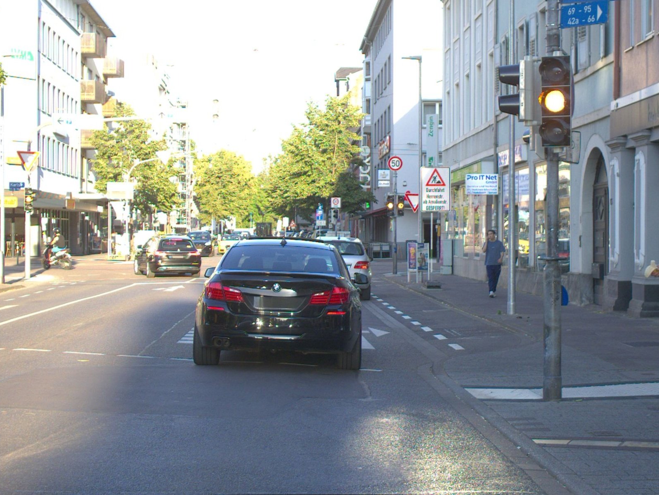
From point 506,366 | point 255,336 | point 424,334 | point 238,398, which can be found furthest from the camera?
point 424,334

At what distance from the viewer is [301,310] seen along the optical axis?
14.7m

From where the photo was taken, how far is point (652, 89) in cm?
2522

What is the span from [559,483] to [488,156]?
38.1 m

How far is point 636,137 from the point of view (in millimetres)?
26038

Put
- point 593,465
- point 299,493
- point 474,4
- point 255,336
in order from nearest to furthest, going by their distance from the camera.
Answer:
point 299,493 → point 593,465 → point 255,336 → point 474,4

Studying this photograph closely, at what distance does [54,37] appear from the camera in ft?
249

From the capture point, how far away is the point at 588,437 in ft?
34.9

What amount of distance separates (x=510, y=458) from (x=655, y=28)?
1719 cm

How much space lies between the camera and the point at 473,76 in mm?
50596

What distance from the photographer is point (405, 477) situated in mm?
8689

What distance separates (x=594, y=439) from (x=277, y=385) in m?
4.05

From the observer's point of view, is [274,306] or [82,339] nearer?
[274,306]

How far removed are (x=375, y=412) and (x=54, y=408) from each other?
2.68m

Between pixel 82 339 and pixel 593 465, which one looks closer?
pixel 593 465

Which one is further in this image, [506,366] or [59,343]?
[59,343]

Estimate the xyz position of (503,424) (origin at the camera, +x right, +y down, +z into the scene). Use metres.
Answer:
(1.41, 1.43, 11.48)

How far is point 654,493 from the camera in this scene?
815cm

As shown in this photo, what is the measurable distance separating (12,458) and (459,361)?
8.60m

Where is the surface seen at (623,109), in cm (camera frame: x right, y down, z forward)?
(563, -261, 2703)

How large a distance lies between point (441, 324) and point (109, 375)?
11.3 metres

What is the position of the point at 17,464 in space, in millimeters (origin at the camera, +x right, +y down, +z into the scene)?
(-1980, 1366, 8930)

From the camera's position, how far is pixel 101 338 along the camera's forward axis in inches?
755
